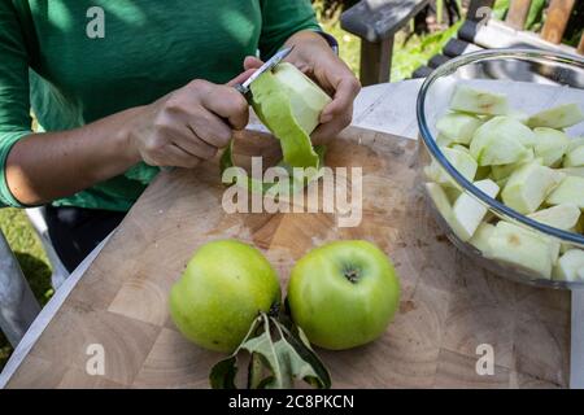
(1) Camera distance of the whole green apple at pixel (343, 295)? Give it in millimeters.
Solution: It's 579mm away.
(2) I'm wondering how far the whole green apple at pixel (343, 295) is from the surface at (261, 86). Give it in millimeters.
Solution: Straight line: 210mm.
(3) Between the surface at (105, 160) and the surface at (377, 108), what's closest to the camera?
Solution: The nearer one is the surface at (105, 160).
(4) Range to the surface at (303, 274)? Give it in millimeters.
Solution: It's about 601mm away.
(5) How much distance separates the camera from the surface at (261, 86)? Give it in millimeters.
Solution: Roughly 694mm.
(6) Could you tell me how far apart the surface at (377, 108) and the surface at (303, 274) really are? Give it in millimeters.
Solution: Looks like 298mm.
